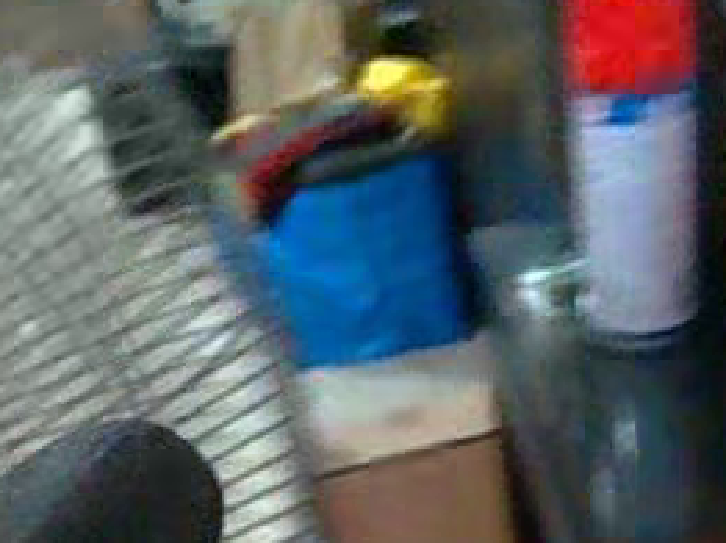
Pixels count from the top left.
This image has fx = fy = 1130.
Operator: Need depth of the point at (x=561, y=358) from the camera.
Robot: 615 millimeters
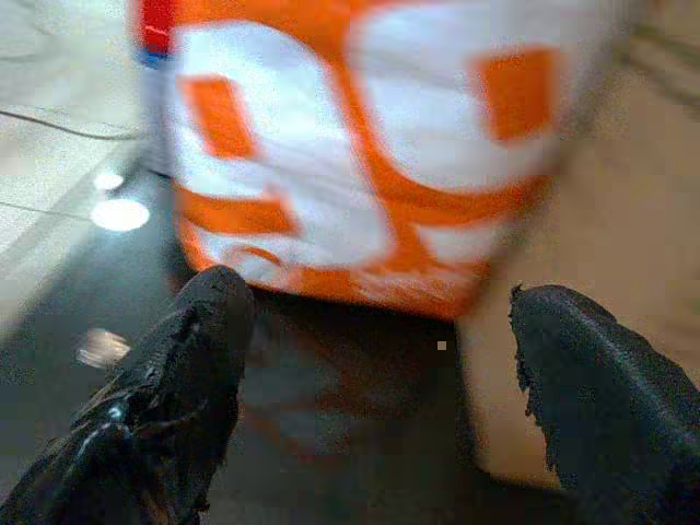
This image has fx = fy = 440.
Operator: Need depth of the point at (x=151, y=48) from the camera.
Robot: 409 millimeters
